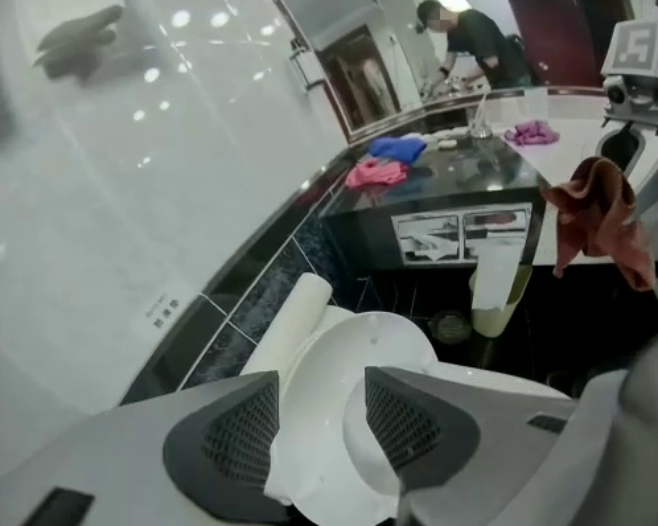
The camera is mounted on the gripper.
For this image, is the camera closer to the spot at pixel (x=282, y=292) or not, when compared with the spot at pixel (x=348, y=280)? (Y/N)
Y.
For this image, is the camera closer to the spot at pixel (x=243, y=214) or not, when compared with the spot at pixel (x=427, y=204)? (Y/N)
Y.
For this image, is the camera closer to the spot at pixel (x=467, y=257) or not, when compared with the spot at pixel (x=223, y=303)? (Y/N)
N.
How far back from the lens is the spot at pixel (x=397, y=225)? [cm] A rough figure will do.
47
